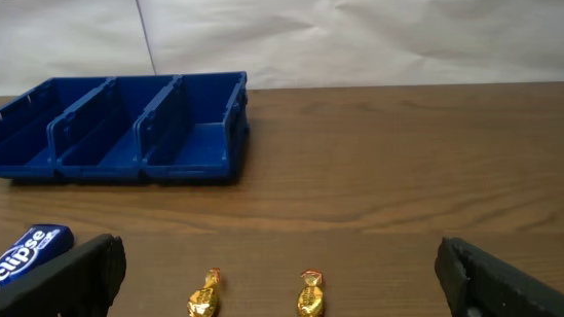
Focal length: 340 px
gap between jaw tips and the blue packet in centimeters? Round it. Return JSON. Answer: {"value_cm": 29}
